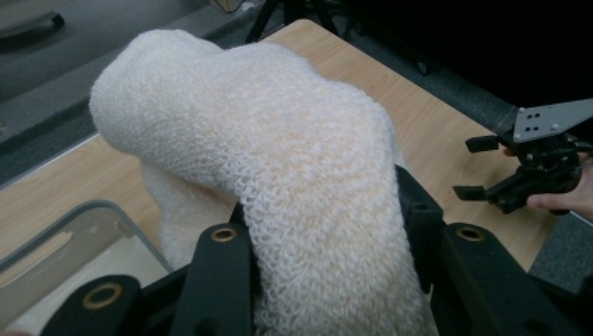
Looking through the camera, the surface at (87, 20) is about 156.7 cm away.
distance from the surface at (397, 76) to the surface at (87, 20) is roughly 172.5 cm
Weighing the surface at (397, 76) against the surface at (74, 153) for camera distance, the nearer is the surface at (74, 153).
The camera's distance to the surface at (58, 252) comes out to 34.1 cm.
The estimated depth of the surface at (87, 202) from the camera is 33.4 cm.
Relative to the camera, the surface at (551, 129) is deeper than the surface at (318, 226) by 25.7 cm.
Measured point to point, the surface at (87, 202) and the surface at (551, 129) are 51.9 cm apart.
